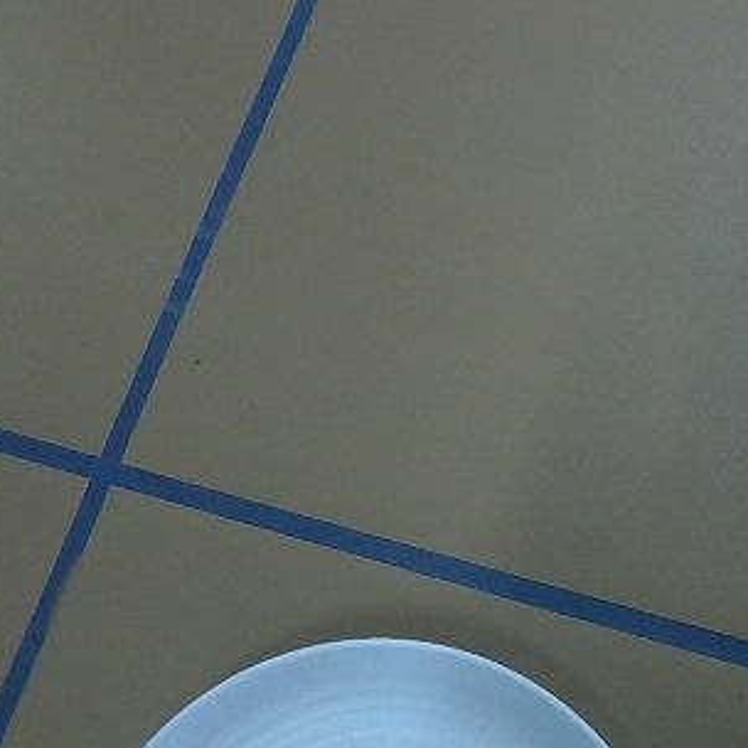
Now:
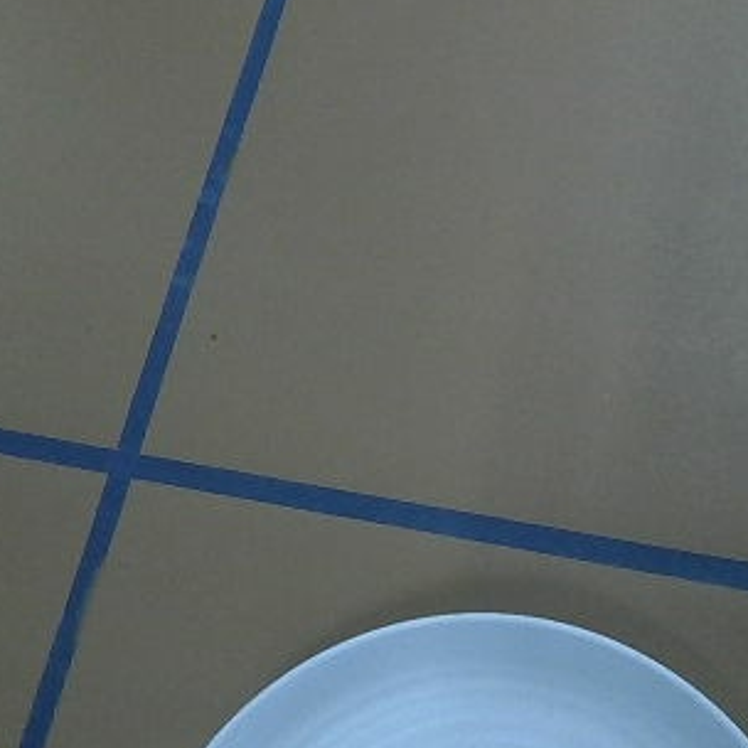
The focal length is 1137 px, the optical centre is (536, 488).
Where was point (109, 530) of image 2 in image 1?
[86, 530]
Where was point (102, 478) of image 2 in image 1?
[83, 482]
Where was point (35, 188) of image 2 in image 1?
[47, 208]
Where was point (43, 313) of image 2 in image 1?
[44, 325]
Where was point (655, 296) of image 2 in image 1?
[597, 364]
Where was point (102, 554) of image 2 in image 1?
[77, 552]
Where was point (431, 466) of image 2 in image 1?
[381, 499]
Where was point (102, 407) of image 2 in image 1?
[89, 416]
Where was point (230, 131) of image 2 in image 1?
[229, 173]
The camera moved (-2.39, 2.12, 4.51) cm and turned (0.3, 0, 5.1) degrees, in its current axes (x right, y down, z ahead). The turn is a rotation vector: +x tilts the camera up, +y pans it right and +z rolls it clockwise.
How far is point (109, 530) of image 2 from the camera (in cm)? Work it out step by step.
In image 1: (86, 530)
Lens distortion: small
Corrected for the turn = (86, 530) rotated by (-0.3, 0, -5.1) degrees = (92, 576)
Disparity in y = 576 - 530 = 46 px
Pixels from centre = 576 - 488 = 88 px
Depth = (focal length * move down - pixels from centre * move ahead) / disparity = (1137 * 2.12 - 88 * 4.51) / 46 = (2410.44 - 396.88) / 46 = 2013.56 / 46 = 43.8 cm
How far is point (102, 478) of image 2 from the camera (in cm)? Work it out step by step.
In image 1: (83, 482)
Lens distortion: small
Corrected for the turn = (83, 482) rotated by (-0.3, 0, -5.1) degrees = (84, 528)
Disparity in y = 528 - 478 = 50 px
Pixels from centre = 528 - 488 = 40 px
Depth = (focal length * move down - pixels from centre * move ahead) / disparity = (1137 * 2.12 - 40 * 4.51) / 50 = (2410.44 - 180.4) / 50 = 2230.04 / 50 = 44.6 cm
